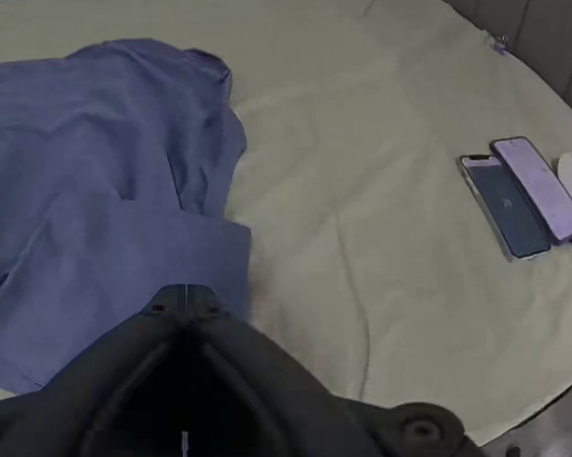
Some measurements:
1. Which has the lower depth value, the spot at pixel column 389, row 175 or the spot at pixel column 312, row 239? Answer in a sentence.
Comparing how far the spot at pixel column 389, row 175 and the spot at pixel column 312, row 239 are from the camera, the nearer is the spot at pixel column 312, row 239.
2. What's the camera depth reading for the spot at pixel column 15, row 2, in centimetres? Answer in a sentence.
From the lens, the spot at pixel column 15, row 2 is about 64.7 cm away.
3. How far is the spot at pixel column 389, row 175 from the spot at pixel column 79, row 51, in centimetres? Answer in a sentence.
The direct distance between the spot at pixel column 389, row 175 and the spot at pixel column 79, row 51 works out to 45.5 cm.
4. distance from the spot at pixel column 15, row 2 to the spot at pixel column 312, row 239, in centimetres? Answer in a sentence.
distance from the spot at pixel column 15, row 2 to the spot at pixel column 312, row 239 is roughly 111.8 cm
5. How much distance separates the camera from the spot at pixel column 9, row 383, in centimetres? Answer in a sentence.
The estimated depth of the spot at pixel column 9, row 383 from the camera is 16.5 cm.
6. Is the spot at pixel column 303, row 56 nearer to the camera than the spot at pixel column 439, row 341, or the other way round? Answer in a sentence.
For the spot at pixel column 439, row 341 versus the spot at pixel column 303, row 56, closer to the camera is the spot at pixel column 439, row 341.
7. Report the point-to-point distance between the spot at pixel column 9, row 383 and the spot at pixel column 303, row 56. Report lengths in centimetres. Answer in a sentence.
The spot at pixel column 9, row 383 and the spot at pixel column 303, row 56 sit about 53.3 cm from each other.
